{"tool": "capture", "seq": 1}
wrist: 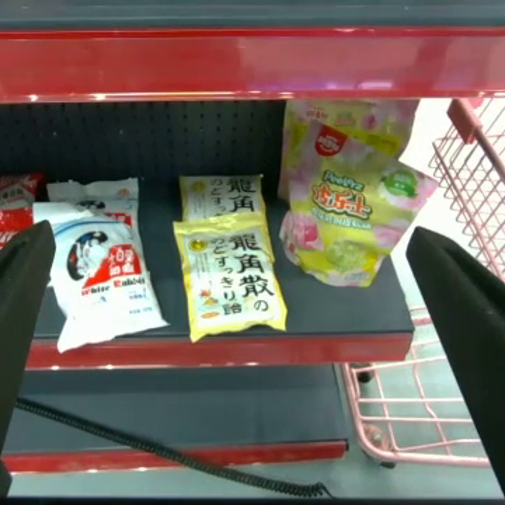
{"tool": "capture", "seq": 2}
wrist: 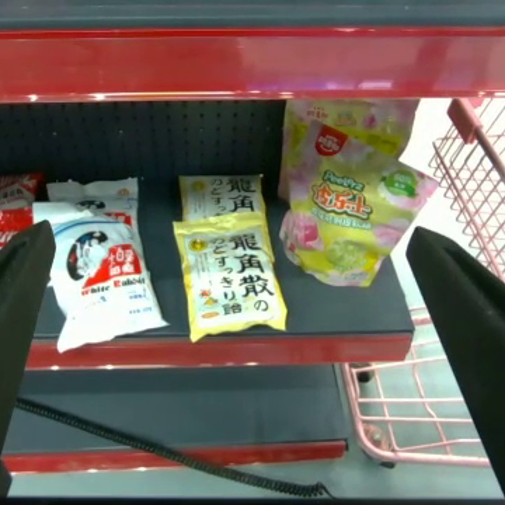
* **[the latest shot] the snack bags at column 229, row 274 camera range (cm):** 62
